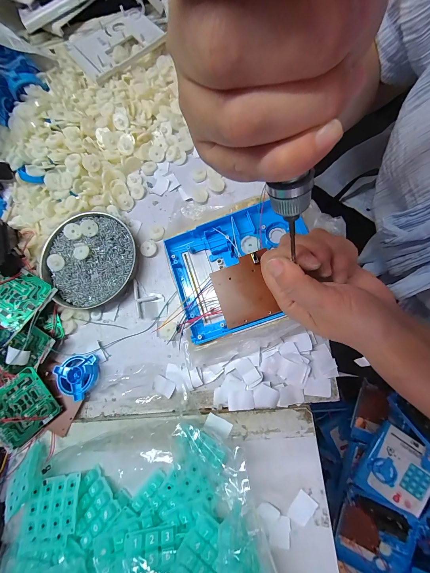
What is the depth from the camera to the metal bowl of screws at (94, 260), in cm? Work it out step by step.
Edge pixels: (39, 259), (137, 259)
Real size across the line of sight ~ 13.8 cm
Apparent size = 137 - 39 = 98 px
Focal length ~ 250 px
Distance from the camera = focal length * real size / apparent size = 250 * 13.8 / 98 = 35.2 cm
